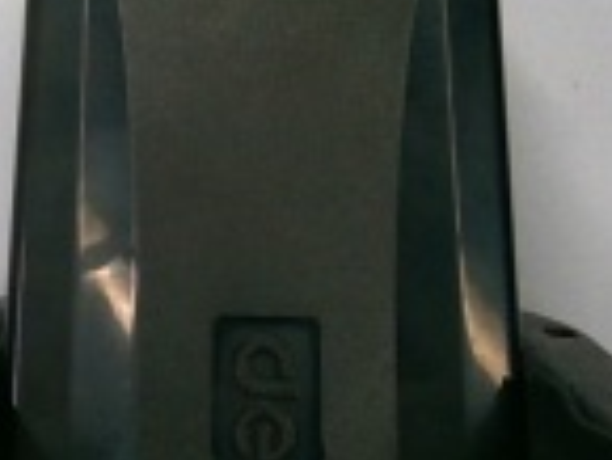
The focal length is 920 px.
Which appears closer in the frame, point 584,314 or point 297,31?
point 297,31

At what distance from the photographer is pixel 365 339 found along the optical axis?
80mm

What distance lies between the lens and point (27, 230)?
7.9 cm

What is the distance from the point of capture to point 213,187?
0.267ft

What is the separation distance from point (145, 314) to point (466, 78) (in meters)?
0.037

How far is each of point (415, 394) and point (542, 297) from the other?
5.7 centimetres

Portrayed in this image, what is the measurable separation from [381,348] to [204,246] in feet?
0.057

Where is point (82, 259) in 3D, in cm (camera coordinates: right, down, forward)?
(-1.9, 0.3, 7.8)

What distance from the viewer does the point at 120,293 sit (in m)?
0.077

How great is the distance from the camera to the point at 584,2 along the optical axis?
0.483 feet

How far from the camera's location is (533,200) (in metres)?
0.136

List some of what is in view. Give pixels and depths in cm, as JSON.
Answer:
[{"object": "black eraser", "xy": [259, 318], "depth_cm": 7.9}]

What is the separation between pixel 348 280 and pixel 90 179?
2.4 centimetres

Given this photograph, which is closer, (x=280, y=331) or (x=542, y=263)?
(x=280, y=331)

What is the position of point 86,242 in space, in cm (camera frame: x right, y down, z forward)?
(-1.9, 0.1, 7.8)

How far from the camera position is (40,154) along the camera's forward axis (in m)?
0.081

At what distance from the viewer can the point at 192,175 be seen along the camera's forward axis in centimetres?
8.1
